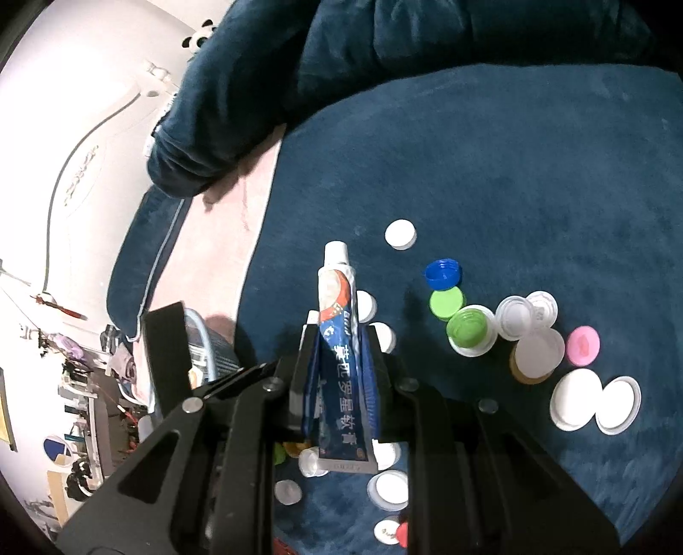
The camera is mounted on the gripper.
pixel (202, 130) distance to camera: 39 cm.
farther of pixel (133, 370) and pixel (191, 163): Pixel (133, 370).
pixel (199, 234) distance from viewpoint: 61 cm.
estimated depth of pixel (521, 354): 14 cm.
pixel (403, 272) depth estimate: 25 cm.
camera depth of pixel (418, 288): 23 cm.
